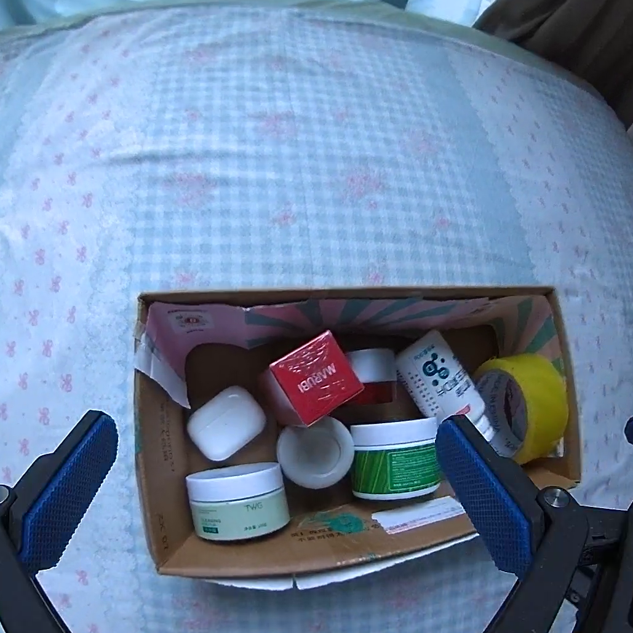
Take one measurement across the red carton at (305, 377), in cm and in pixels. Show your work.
Physical span: about 4.1 cm
Edge pixels: (290, 352), (327, 414)
Span in pixels = sqrt((327 - 290)^2 + (414 - 352)^2) = 72 px
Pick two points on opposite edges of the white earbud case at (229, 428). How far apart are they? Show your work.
Physical span: about 4.4 cm
Edge pixels: (208, 401), (244, 446)
Span in pixels = sqrt((244 - 208)^2 + (446 - 401)^2) = 58 px
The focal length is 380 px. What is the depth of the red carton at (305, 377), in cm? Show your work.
Depth = focal length * physical span / span in pixels = 380 * 4.1 / 72 = 21.6 cm
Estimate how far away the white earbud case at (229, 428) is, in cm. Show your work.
Depth = focal length * physical span / span in pixels = 380 * 4.4 / 58 = 28.8 cm
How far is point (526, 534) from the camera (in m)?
0.059
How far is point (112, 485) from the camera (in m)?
0.271
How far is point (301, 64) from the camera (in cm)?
40.9
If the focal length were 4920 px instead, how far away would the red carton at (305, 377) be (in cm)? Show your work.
Depth = focal length * physical span / span in pixels = 4920 * 4.1 / 72 = 280.2 cm
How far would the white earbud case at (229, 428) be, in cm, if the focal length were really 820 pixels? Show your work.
Depth = focal length * physical span / span in pixels = 820 * 4.4 / 58 = 62.2 cm
